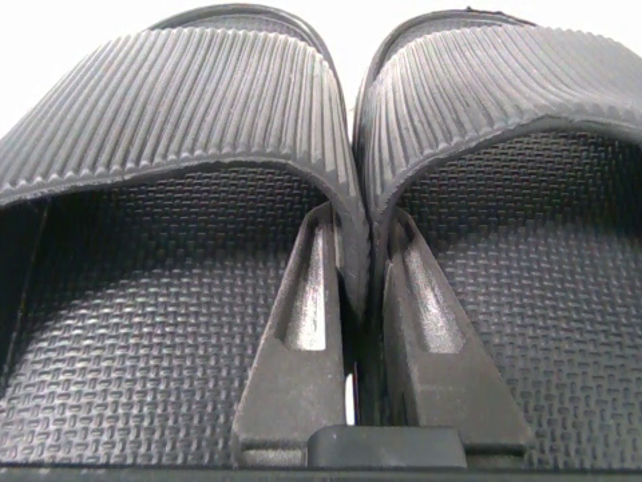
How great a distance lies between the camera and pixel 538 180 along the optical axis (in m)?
0.150

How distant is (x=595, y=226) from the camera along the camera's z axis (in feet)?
0.459

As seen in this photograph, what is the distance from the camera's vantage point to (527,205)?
145 mm

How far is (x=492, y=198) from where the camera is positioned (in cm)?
14.5

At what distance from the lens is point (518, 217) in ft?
0.468

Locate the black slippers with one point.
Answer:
[234, 159]

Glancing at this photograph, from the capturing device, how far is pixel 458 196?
14.1 centimetres

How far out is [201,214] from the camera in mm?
125

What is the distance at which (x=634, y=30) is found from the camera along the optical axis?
394mm
